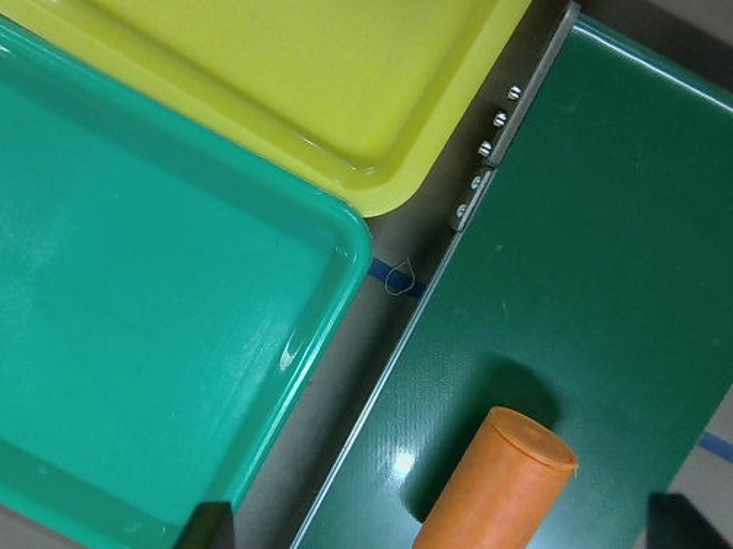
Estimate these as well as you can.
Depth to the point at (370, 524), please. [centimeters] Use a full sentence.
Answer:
The distance from the camera to the point at (370, 524) is 34.4 cm.
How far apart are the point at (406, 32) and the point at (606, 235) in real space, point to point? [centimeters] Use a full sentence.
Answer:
The straight-line distance between the point at (406, 32) and the point at (606, 235) is 15.3 cm.
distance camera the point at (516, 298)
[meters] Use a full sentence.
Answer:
Relative to the camera, the point at (516, 298) sits at a depth of 0.319 m.
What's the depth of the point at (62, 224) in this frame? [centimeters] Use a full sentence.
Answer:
Relative to the camera, the point at (62, 224) sits at a depth of 39.0 cm.
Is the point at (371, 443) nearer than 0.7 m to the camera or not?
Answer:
yes
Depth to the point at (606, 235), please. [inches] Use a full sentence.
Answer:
The point at (606, 235) is at a depth of 12.3 in.
